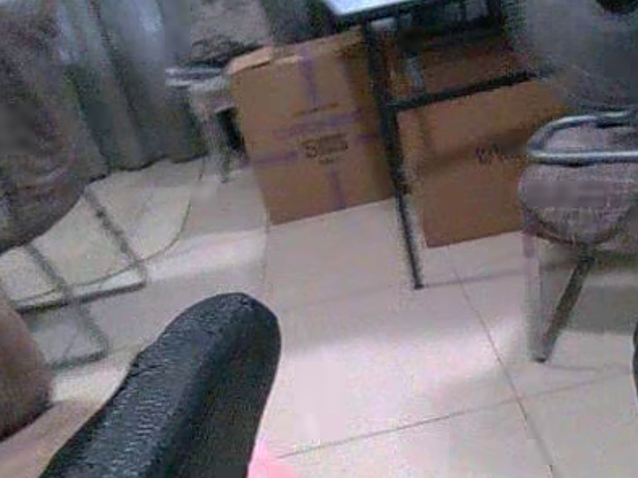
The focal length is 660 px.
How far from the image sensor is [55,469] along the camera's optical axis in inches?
2.55

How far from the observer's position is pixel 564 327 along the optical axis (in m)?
1.344

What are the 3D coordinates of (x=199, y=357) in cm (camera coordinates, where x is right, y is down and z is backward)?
(-1.4, 1.4, -7.8)

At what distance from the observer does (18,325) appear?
0.946 meters

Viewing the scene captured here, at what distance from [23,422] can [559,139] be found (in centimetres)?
98.8

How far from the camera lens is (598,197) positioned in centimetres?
102.4

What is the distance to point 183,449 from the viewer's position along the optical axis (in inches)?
2.57

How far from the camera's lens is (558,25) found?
3.513ft

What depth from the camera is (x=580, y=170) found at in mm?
1069

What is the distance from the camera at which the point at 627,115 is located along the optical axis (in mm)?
1207

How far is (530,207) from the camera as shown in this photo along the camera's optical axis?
3.596ft

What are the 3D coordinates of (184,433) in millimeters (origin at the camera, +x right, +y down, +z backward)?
(-13, 19, -67)

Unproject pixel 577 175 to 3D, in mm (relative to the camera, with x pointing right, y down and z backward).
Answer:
(427, -106, -1060)
